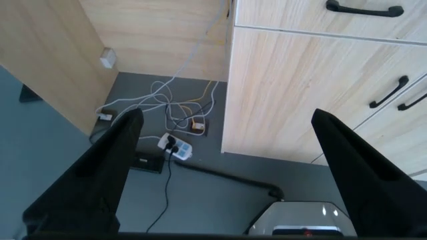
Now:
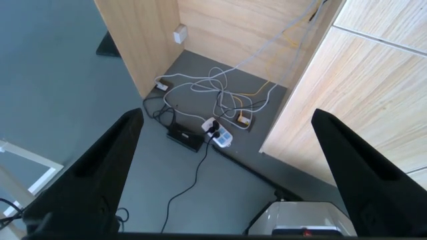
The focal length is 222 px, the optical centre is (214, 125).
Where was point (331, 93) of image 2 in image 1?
[260, 85]
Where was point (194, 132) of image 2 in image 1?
[152, 153]
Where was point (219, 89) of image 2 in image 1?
[166, 103]
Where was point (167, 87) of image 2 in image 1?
[111, 115]
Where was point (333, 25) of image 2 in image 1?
[235, 25]
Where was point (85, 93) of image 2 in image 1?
[19, 149]
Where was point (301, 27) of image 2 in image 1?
[221, 24]
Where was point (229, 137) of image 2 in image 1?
[188, 147]
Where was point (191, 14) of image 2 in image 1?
[112, 36]
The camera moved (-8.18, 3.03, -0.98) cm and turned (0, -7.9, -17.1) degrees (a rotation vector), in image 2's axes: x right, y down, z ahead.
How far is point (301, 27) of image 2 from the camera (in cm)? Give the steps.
Match in image 1: (221, 24)
Lens distortion: small
Corrected for the turn = (221, 24) rotated by (0, 7.9, 17.1) degrees = (282, 33)
Parallax in x = 282 − 301 = -19 px
Pixels from centre = 282 − 214 = 68 px
Depth = (focal length × move right − pixels from centre × move ahead) / parallax = (222 × (-8.18) − 68 × (-0.98)) / (-19) = (-1815.96 − (-66.64)) / (-19) = -1749.32 / (-19) = 92.1 cm
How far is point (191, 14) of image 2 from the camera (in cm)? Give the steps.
Match in image 1: (112, 36)
Lens distortion: small
Corrected for the turn = (112, 36) rotated by (0, 7.9, 17.1) degrees = (175, 19)
Parallax in x = 175 − 191 = -16 px
Pixels from centre = 175 − 214 = -39 px
Depth = (focal length × move right − pixels from centre × move ahead) / parallax = (222 × (-8.18) − (-39) × (-0.98)) / (-16) = (-1815.96 − 38.22) / (-16) = -1854.18 / (-16) = 115.9 cm
